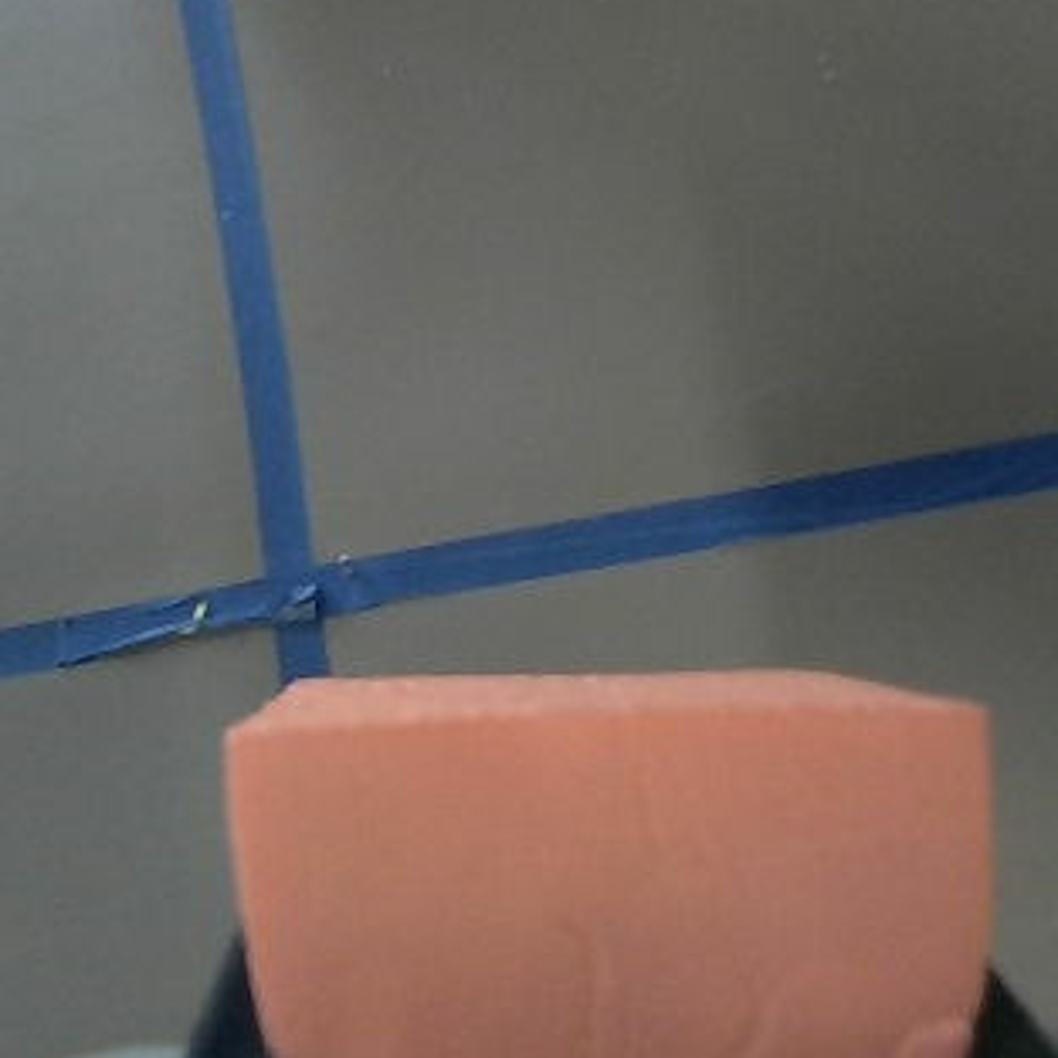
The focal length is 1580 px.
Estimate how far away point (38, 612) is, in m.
0.317
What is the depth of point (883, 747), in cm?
12.3
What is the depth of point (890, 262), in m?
0.294
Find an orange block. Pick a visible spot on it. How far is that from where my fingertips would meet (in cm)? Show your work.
Where the fingertips would meet: at (586, 955), depth ~ 16.0 cm
Orange block: at (591, 934), depth ~ 12.2 cm
Forward = object depth - fingertip depth = 12.2 - 16.0 = -3.8 cm
Right of the fingertips ~ -0.3 cm
Down from the fingertips ~ -1.6 cm
Distance = sqrt(forward**2 + right**2 + down**2) = sqrt((-3.8)**2 + (-0.3)**2 + (-1.6)**2) = 4.1 cm
